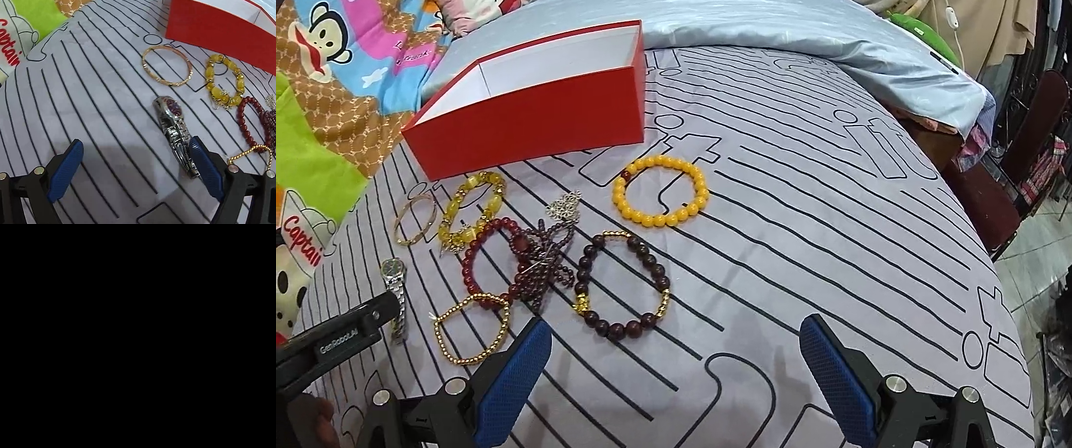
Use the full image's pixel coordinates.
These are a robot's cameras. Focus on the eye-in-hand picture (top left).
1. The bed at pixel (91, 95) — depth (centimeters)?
14.0 centimeters
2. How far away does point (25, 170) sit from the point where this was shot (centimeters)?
10.1 centimeters
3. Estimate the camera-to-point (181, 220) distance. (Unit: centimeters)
9.5 centimeters
